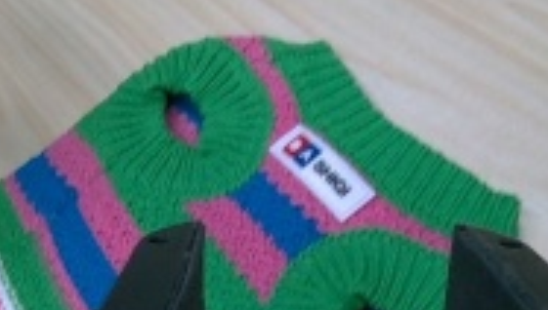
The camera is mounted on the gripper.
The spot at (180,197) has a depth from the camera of 8.3 in.
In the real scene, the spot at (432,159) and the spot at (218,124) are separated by 2.9 in, point to point.
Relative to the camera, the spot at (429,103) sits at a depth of 8.8 in.
